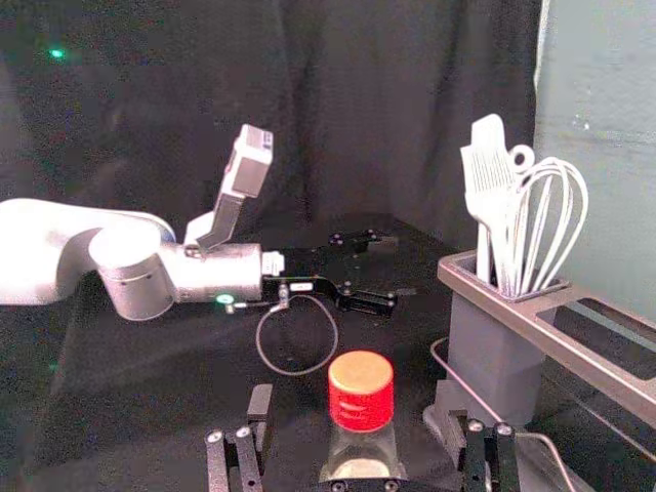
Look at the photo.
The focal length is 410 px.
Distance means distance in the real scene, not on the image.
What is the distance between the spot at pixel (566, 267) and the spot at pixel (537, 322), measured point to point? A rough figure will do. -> 75 cm
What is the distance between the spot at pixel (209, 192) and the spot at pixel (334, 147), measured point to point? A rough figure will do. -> 27 cm
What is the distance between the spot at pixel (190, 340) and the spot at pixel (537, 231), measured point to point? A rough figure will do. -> 41 cm
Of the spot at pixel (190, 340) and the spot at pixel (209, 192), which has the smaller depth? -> the spot at pixel (190, 340)
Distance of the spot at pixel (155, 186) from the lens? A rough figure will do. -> 75 cm
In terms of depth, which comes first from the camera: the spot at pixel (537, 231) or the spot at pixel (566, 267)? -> the spot at pixel (537, 231)
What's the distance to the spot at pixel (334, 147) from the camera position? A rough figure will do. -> 83 cm
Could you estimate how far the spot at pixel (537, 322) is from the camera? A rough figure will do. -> 23 cm
